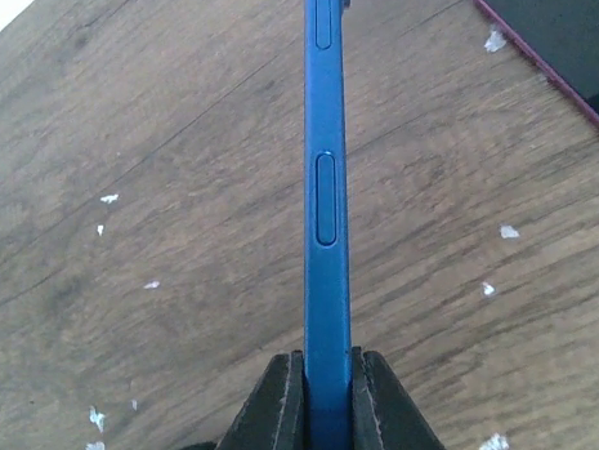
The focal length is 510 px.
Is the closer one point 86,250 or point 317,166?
point 317,166

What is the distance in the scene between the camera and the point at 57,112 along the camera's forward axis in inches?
14.47

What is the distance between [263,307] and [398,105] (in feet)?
0.37

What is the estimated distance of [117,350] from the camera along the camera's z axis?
0.906 ft

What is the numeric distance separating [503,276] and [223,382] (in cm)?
13.3

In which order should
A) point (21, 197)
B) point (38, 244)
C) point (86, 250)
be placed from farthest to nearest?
point (21, 197) → point (38, 244) → point (86, 250)

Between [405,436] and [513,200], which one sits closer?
[405,436]

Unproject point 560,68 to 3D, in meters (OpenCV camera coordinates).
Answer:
(0.100, -0.059, 0.184)

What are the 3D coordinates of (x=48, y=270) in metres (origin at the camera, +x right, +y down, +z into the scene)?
(-0.157, 0.028, 0.324)

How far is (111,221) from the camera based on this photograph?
30.6cm

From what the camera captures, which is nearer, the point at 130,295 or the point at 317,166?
the point at 317,166

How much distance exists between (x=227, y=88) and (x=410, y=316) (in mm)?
165

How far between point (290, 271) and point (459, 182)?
85 millimetres

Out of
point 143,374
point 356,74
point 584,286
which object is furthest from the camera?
point 143,374

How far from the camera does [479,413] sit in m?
0.18

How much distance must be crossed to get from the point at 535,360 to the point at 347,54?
0.16 metres

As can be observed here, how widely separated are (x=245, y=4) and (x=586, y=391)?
261mm

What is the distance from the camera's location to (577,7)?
18.5 centimetres

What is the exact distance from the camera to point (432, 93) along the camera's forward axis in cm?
21.8

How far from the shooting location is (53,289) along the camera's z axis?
31.7 cm

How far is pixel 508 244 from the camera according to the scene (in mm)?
187

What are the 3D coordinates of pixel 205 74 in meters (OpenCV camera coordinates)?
(-0.055, -0.089, 0.298)

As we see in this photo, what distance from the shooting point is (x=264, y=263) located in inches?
9.52
